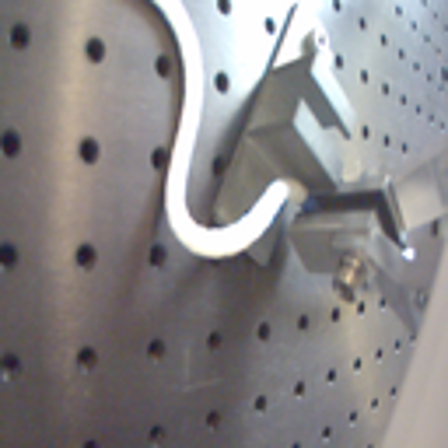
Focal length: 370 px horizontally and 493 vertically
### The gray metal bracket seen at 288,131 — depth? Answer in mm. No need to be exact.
Around 125 millimeters

